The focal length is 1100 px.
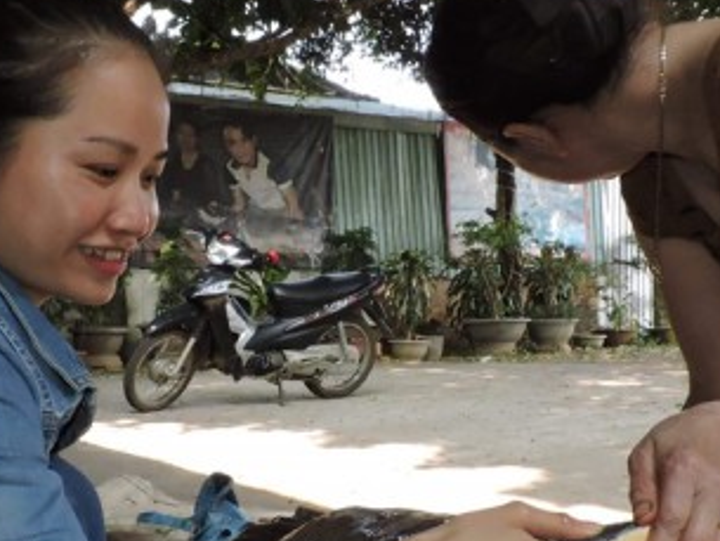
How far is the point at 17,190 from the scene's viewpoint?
131 centimetres

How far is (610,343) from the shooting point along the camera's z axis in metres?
15.2

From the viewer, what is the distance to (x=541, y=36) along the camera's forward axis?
1669mm

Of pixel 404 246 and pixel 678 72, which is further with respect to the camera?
pixel 404 246

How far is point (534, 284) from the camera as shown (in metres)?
14.4

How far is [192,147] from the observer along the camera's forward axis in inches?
513

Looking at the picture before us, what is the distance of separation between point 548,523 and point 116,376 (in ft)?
32.8

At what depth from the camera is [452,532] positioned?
108cm

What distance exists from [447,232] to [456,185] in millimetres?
697

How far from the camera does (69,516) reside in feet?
3.56

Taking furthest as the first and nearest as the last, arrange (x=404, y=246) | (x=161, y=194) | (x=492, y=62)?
(x=404, y=246) > (x=161, y=194) > (x=492, y=62)

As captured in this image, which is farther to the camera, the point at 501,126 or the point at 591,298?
the point at 591,298

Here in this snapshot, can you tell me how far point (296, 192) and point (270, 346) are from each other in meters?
5.74

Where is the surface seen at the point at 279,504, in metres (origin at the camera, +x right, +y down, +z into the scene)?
(-0.33, 0.96, 4.44)

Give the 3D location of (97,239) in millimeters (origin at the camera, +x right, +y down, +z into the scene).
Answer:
(-324, -37, 1360)

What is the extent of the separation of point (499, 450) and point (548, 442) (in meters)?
0.39

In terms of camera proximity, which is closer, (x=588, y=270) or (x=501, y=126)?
(x=501, y=126)

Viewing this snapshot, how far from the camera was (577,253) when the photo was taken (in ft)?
49.0

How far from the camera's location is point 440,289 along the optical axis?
14125mm

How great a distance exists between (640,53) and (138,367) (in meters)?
6.58

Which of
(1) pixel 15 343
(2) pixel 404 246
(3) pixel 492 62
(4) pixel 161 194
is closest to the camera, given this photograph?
(1) pixel 15 343

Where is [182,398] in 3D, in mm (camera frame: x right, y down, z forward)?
(-1413, 1018, 8682)

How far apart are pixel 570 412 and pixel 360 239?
22.2 feet
